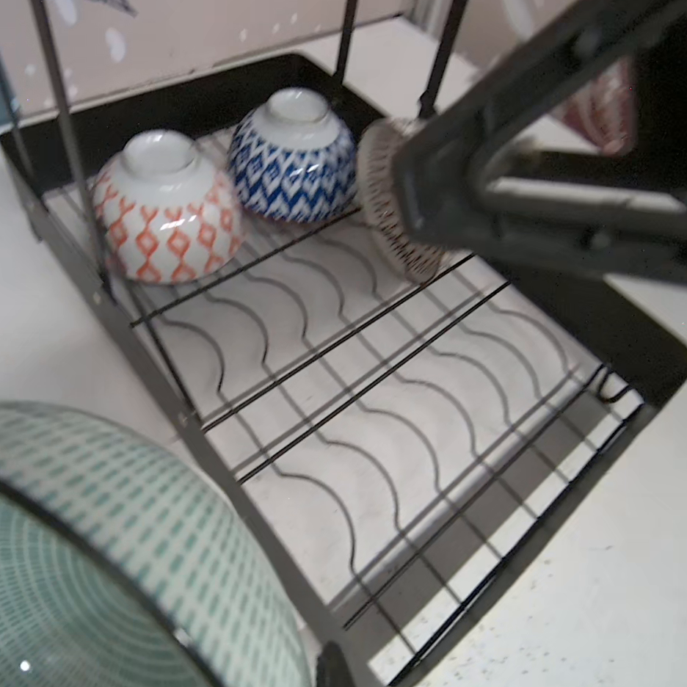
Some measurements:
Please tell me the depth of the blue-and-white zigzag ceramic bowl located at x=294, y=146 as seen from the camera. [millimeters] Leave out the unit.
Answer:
372
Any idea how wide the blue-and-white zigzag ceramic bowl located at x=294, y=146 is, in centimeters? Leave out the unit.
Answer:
10.0
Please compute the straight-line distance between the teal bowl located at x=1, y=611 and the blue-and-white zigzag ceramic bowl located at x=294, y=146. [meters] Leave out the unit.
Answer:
0.344
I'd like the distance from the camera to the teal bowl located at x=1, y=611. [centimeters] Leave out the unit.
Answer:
11.0
